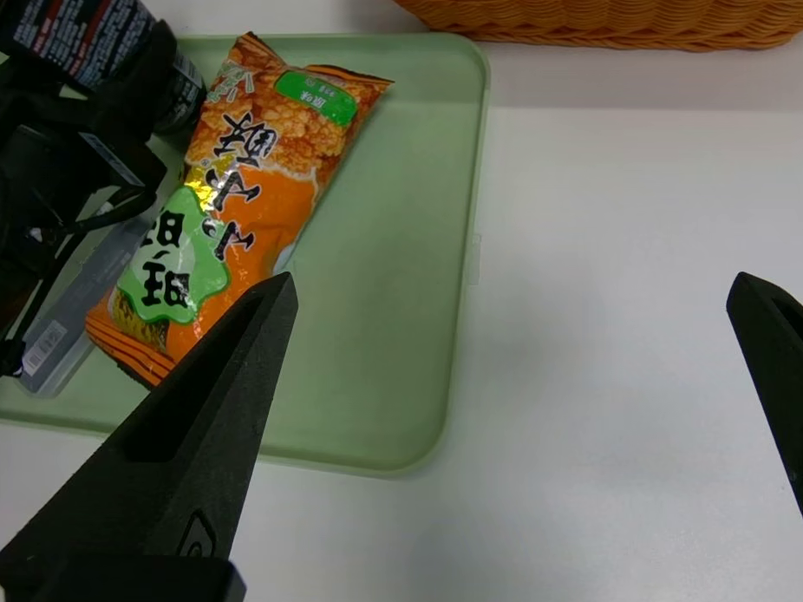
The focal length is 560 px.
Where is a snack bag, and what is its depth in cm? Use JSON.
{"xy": [285, 114], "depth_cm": 30.0}
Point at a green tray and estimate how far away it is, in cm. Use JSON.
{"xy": [377, 261], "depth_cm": 33.4}
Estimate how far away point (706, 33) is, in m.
0.315
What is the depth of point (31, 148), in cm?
26.6
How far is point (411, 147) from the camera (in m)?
0.348
